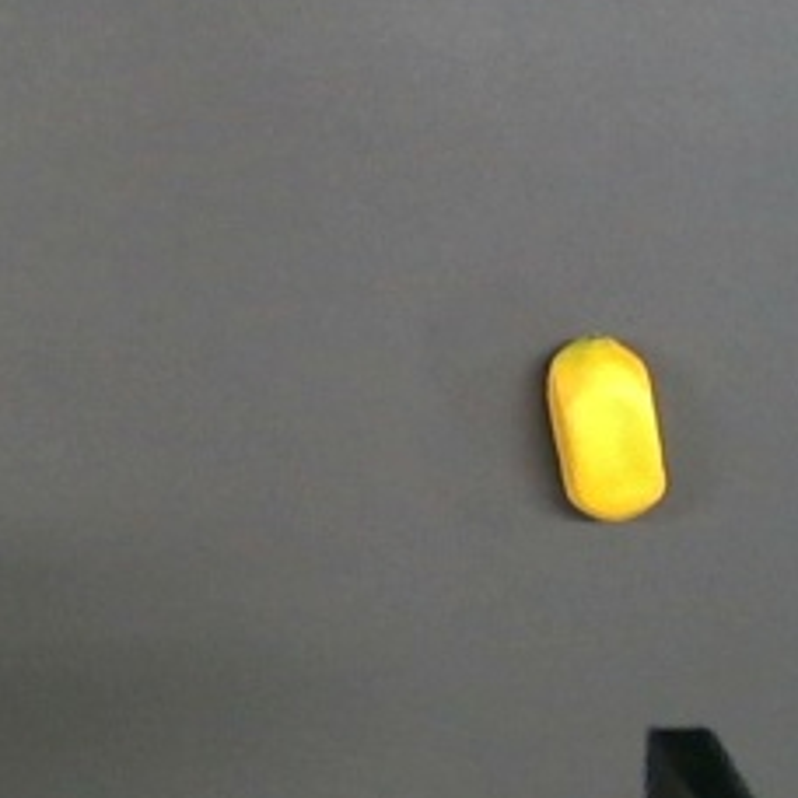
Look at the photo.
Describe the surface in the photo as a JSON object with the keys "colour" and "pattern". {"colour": "grey", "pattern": "plain"}
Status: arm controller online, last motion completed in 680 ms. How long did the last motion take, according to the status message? The last motion took 680 ms.
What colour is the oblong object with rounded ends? It is bright yellow.
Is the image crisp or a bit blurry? The image is a bit blurry, with soft edges and little fine detail.
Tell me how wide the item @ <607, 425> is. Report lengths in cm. 4.8 centimetres
